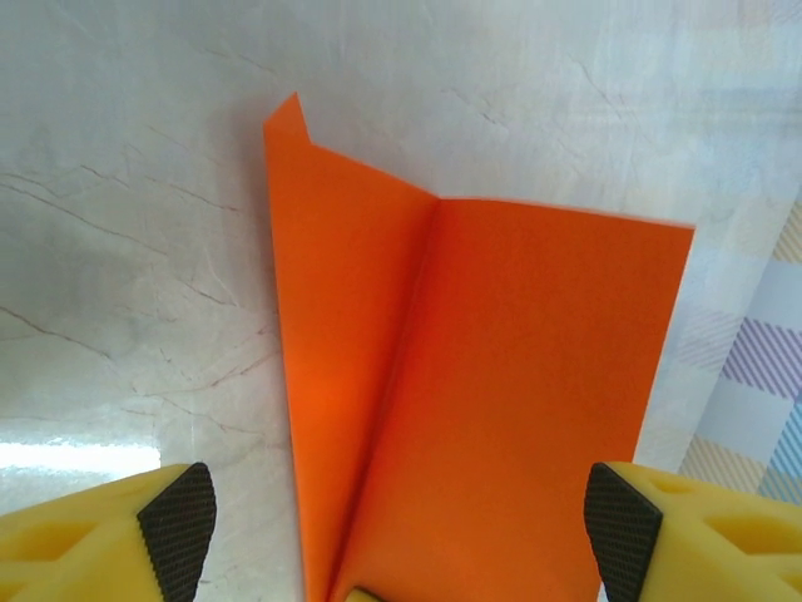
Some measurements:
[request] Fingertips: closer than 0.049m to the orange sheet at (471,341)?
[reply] nope
